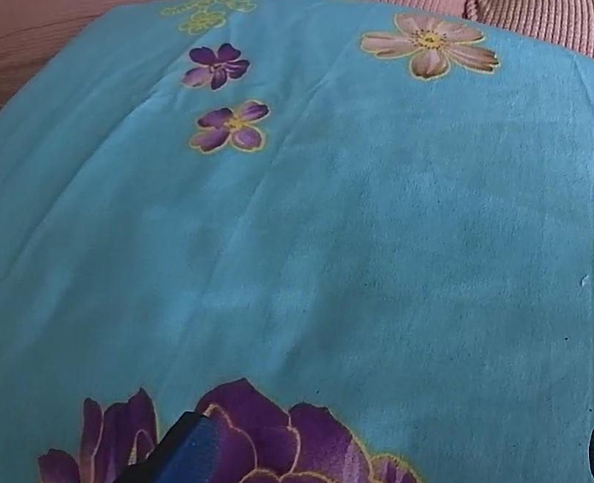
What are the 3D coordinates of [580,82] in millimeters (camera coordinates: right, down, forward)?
(177, -110, 238)

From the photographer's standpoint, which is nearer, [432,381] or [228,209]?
[432,381]

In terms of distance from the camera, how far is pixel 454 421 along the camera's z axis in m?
0.135

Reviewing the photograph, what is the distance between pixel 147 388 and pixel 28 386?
0.187 feet

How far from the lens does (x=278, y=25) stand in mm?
284

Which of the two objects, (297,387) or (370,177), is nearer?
(297,387)

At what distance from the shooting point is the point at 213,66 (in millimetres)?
262

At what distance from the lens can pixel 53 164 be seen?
22.5 cm

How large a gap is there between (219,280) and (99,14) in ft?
1.432

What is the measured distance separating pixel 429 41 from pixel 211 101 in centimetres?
14.5

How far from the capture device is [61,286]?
180 mm

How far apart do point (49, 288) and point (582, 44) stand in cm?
41.3

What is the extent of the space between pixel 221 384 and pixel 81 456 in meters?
0.061

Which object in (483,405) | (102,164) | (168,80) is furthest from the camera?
(168,80)

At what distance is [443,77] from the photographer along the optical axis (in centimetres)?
24.3

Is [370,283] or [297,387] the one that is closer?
[297,387]

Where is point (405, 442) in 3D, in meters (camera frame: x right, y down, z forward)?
(0.034, 0.066, 0.133)

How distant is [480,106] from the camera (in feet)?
0.741

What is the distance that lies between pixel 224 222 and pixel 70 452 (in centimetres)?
11.2

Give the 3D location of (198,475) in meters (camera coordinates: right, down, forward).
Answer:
(-0.026, 0.055, 0.097)

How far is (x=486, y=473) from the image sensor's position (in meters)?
0.122

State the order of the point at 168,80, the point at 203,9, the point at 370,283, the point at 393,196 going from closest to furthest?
1. the point at 370,283
2. the point at 393,196
3. the point at 168,80
4. the point at 203,9

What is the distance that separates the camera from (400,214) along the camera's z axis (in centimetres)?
18.7
